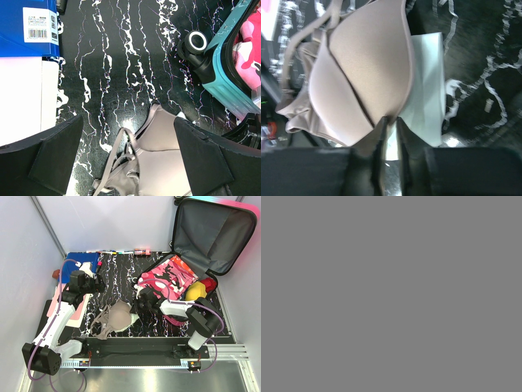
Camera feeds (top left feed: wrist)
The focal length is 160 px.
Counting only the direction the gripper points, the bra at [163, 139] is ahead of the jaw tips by 8cm.
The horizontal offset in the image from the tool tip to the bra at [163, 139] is 7cm right.
